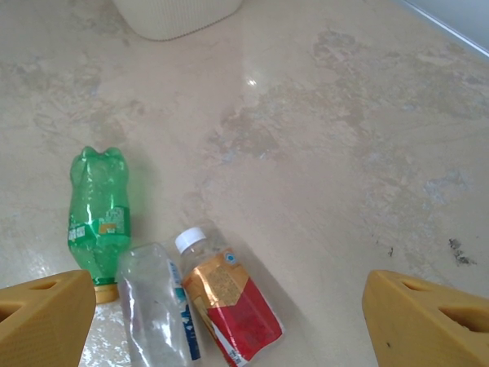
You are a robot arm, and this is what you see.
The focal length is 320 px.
(1) Drawing a vertical divider line midway between the green bottle at pixel (99, 214) and the red-labelled bottle at pixel (234, 310), which side of it is the green bottle at pixel (99, 214) on, left or right?
Solution: left
(2) Would moving the green bottle at pixel (99, 214) leftward in the camera view bring it horizontally closer to the red-labelled bottle at pixel (234, 310)?
Solution: no
